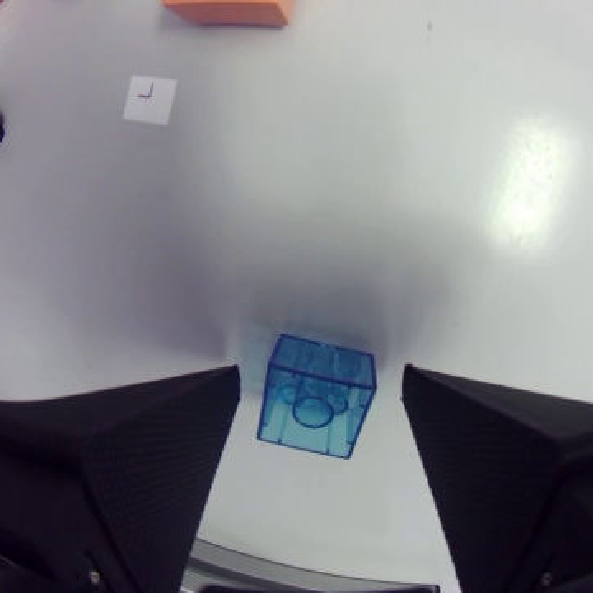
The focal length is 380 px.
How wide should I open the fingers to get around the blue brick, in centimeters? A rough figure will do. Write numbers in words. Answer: three centimetres
